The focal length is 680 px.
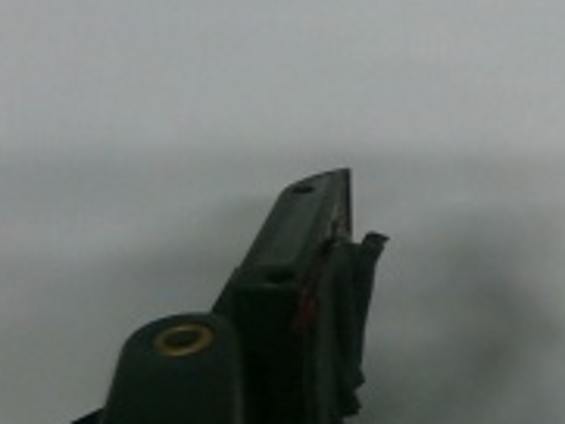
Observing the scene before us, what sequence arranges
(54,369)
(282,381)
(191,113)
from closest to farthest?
(282,381) < (54,369) < (191,113)

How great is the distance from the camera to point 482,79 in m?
0.184

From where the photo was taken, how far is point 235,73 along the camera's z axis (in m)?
0.186

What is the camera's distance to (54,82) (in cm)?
18.6

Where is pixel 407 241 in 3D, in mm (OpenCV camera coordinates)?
(31, 7, 165)

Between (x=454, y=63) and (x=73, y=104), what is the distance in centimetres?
10.1

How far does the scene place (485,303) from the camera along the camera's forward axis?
0.517 feet

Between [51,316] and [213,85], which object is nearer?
[51,316]

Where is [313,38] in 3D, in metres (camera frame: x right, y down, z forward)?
(0.009, -0.048, 0.190)

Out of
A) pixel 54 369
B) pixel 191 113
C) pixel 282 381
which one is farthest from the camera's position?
pixel 191 113

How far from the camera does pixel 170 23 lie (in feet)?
0.634

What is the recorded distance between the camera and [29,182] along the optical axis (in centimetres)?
17.5

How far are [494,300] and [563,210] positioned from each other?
1.26 inches

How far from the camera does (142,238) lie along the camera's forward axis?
0.168 metres

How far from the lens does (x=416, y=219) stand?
0.167 m

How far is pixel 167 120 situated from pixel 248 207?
3.2 centimetres

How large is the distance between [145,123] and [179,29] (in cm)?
3.0

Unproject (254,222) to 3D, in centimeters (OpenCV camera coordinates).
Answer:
(-0.6, 0.3, 16.8)

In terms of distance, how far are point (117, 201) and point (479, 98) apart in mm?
97

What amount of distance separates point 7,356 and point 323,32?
112 mm

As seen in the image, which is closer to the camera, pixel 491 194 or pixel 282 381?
pixel 282 381

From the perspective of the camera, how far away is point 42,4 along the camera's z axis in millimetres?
196
